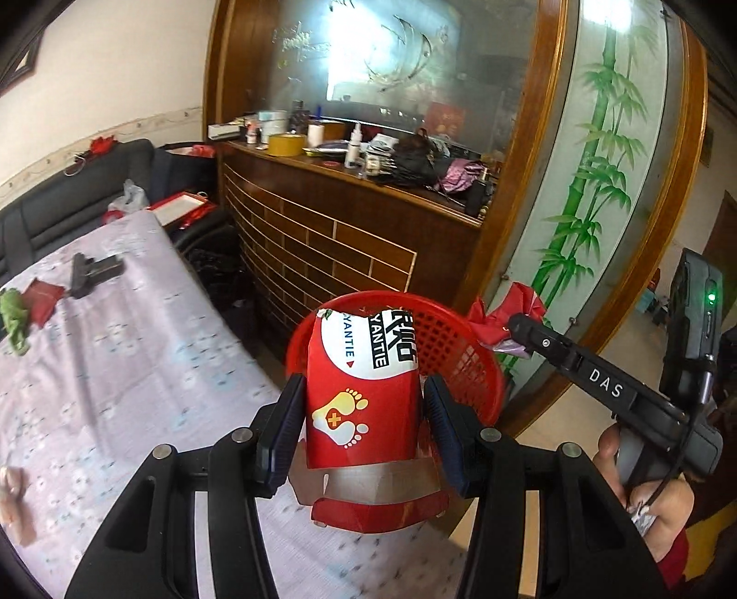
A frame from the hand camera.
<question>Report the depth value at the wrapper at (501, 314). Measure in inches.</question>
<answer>7.6</answer>
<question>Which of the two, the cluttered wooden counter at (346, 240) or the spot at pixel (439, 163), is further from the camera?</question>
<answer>cluttered wooden counter at (346, 240)</answer>
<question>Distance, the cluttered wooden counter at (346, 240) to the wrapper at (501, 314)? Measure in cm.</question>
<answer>49.8</answer>
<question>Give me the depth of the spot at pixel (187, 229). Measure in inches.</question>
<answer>34.9</answer>
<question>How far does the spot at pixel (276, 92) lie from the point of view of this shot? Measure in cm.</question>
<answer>81.7</answer>
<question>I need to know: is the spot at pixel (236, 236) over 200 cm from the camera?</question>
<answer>no</answer>
